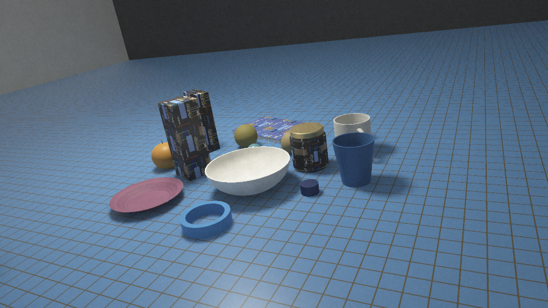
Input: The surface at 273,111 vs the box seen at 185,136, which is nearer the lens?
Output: the box seen at 185,136
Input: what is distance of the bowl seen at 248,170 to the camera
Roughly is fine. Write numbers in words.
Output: ninety-four centimetres
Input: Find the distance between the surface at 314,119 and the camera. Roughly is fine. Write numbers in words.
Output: one hundred twenty-seven centimetres
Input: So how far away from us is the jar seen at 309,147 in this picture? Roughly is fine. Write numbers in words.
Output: eighty-seven centimetres
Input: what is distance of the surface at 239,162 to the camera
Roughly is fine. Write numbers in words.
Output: ninety-five centimetres
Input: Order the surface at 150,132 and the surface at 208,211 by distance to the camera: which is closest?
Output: the surface at 208,211
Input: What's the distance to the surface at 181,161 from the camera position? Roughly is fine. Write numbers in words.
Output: ninety-five centimetres
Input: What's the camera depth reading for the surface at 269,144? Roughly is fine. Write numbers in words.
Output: one hundred twelve centimetres
